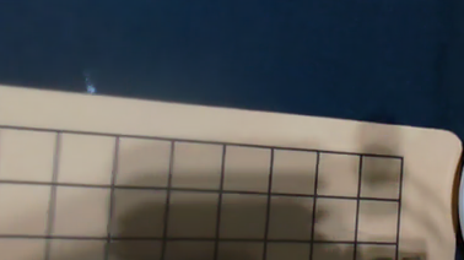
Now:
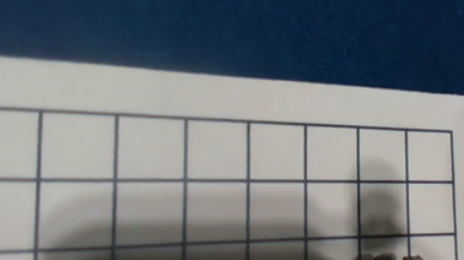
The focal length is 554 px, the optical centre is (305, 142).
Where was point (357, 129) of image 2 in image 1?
[318, 153]
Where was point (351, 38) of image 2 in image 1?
[319, 75]
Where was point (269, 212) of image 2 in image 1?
[238, 218]
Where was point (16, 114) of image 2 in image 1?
[40, 133]
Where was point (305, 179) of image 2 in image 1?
[269, 192]
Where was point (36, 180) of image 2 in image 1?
[52, 184]
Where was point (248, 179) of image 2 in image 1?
[221, 190]
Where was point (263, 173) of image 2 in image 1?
[234, 186]
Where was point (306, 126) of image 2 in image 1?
[273, 149]
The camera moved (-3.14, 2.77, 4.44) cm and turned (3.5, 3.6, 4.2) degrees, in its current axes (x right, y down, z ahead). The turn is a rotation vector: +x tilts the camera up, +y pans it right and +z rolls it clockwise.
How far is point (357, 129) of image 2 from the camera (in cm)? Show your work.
Match in image 1: (318, 153)
Lens distortion: small
Corrected for the turn = (318, 153) rotated by (-3.5, -3.6, -4.2) degrees = (285, 187)
Shift in x = 285 − 357 = -72 px
Pixels from centre = 285 − 305 = -20 px
Depth = (focal length × move right − pixels from centre × move ahead) ÷ shift = (554 × (-3.14) − (-20) × 4.44) ÷ (-72) = (-1739.56 − (-88.8)) ÷ (-72) = -1650.76 ÷ (-72) = 22.9 cm
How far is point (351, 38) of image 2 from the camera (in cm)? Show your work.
Match in image 1: (319, 75)
Lens distortion: small
Corrected for the turn = (319, 75) rotated by (-3.5, -3.6, -4.2) degrees = (281, 110)
Shift in y = 110 − 38 = 72 px
Pixels from centre = 110 − 142 = -32 px
Depth = (focal length × move down − pixels from centre × move ahead) ÷ shift = (554 × 2.77 − (-32) × 4.44) ÷ 72 = (1534.58 − (-142.08)) ÷ 72 = 1676.66 ÷ 72 = 23.3 cm
